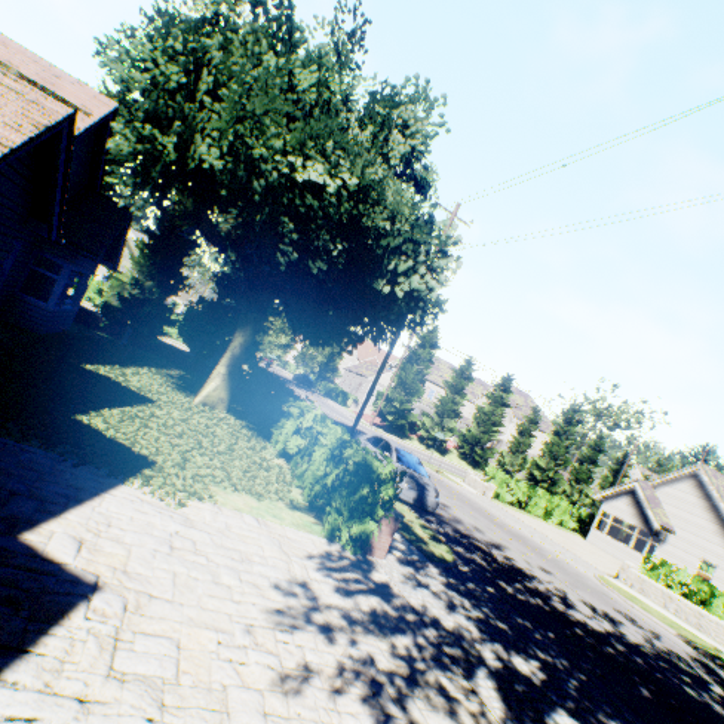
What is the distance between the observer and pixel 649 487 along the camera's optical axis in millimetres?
30818

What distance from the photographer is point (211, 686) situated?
4.01 m

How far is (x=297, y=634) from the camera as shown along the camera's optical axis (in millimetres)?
5381

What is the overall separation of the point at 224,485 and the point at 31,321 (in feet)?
36.7

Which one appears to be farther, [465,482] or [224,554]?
[465,482]

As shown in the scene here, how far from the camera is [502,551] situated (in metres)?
15.5

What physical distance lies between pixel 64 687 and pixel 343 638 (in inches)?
127

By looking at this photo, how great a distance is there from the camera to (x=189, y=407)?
50.5 ft

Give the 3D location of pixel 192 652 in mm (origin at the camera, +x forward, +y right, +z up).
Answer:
(4340, -1593, -2735)

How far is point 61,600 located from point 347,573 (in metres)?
4.56

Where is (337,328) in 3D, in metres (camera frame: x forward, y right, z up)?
(19.95, -0.99, 1.32)

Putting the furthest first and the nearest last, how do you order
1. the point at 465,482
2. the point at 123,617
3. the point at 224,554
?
1. the point at 465,482
2. the point at 224,554
3. the point at 123,617

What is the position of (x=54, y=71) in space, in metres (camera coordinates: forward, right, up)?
(15.13, -9.22, 8.64)

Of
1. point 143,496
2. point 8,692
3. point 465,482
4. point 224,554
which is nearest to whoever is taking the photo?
point 8,692

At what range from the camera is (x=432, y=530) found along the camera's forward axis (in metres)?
13.4

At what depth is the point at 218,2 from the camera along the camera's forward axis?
12.9m

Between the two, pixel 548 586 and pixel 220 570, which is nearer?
pixel 220 570

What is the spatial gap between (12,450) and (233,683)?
498cm

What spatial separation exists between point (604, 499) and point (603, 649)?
1022 inches

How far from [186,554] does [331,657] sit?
2307 mm

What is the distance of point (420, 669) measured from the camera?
19.0 feet

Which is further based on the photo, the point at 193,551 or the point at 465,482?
the point at 465,482

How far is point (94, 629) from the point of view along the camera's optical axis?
4.10 metres
